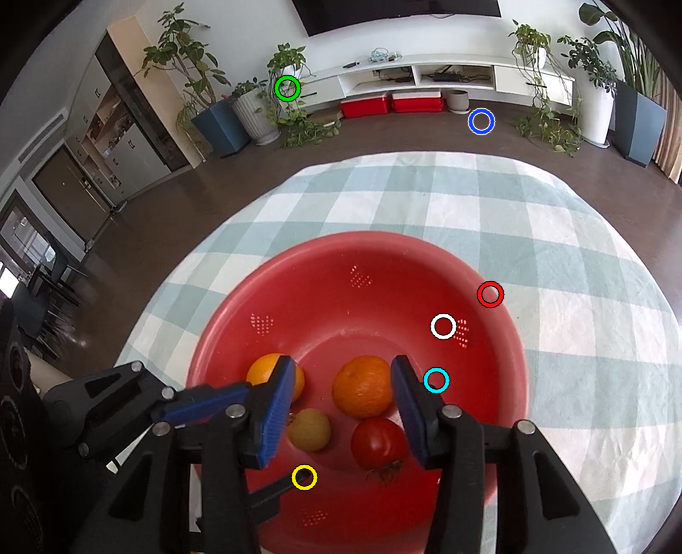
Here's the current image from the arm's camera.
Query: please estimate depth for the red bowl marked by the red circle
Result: ~11.5 centimetres.
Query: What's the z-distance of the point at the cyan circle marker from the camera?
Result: ~14.8 centimetres.
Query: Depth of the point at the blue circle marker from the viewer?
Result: ~115.6 centimetres.
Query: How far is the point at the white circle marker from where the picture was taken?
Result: ~14.7 centimetres.
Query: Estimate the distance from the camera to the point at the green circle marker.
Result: ~136.3 centimetres.
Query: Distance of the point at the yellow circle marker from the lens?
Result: ~10.1 centimetres.
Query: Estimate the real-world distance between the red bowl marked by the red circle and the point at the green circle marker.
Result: ~196.1 centimetres.
